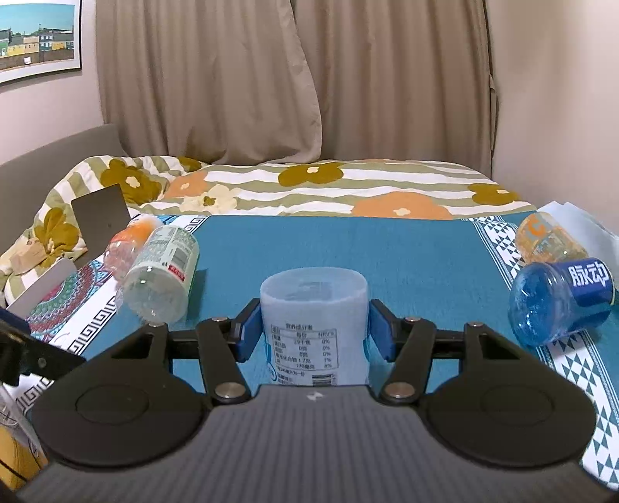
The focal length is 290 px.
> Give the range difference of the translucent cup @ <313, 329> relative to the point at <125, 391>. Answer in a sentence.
Measured from the camera, the translucent cup @ <313, 329> sits behind the point at <125, 391> by 63 millimeters.
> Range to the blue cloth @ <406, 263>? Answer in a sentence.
From where the picture was taken, the blue cloth @ <406, 263> is about 285 millimeters away.
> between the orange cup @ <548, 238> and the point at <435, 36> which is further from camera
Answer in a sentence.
Ranking the orange cup @ <548, 238> and the point at <435, 36> by depth, the farther comes out as the point at <435, 36>.
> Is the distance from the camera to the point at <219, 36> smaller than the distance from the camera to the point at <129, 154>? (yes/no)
yes
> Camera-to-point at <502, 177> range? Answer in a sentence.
From where the picture was taken, the point at <502, 177> is about 1078 millimeters away.
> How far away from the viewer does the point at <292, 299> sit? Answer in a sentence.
The point at <292, 299> has a depth from the camera of 116 millimeters.
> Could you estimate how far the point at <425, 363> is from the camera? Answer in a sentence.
The depth at the point at <425, 363> is 66 millimeters.
